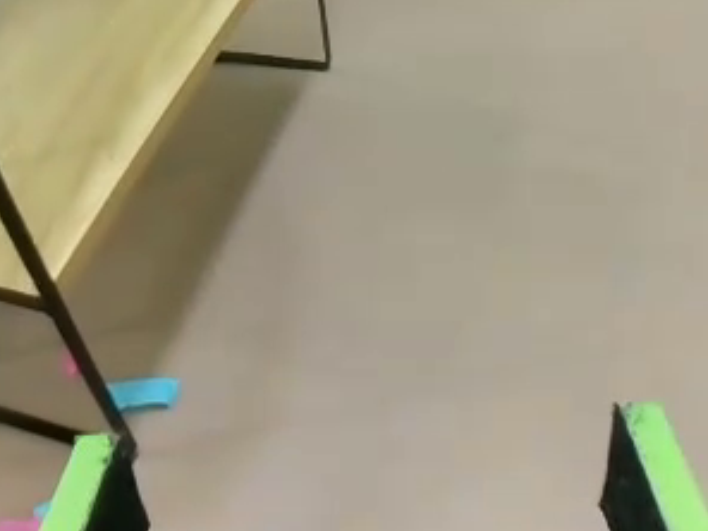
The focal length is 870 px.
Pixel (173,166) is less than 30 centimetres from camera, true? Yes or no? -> no
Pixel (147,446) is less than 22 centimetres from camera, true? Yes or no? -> no
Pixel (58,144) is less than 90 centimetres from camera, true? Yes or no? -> yes
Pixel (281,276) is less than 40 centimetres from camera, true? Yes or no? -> no
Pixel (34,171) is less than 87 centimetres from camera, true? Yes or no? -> yes
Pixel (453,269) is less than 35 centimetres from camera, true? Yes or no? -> no
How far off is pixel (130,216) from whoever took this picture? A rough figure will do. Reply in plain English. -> Roughly 66 centimetres.
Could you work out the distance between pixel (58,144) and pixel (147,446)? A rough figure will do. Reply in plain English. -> I get 19 centimetres.
